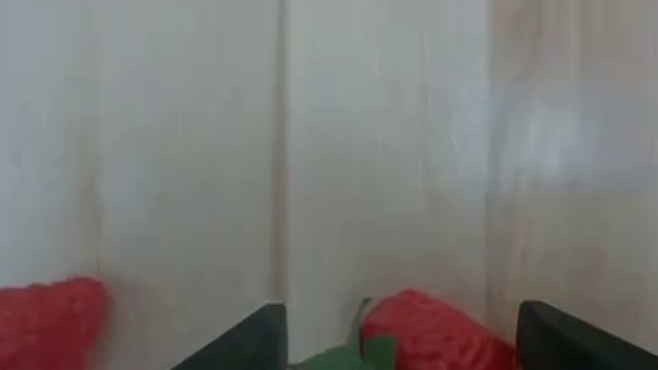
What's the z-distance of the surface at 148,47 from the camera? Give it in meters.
0.127 m

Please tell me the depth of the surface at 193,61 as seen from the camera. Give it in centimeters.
12.6 cm

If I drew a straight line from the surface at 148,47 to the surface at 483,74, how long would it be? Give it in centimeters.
7.5 cm

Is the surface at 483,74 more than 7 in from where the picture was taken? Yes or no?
no

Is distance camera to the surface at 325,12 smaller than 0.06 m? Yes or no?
no

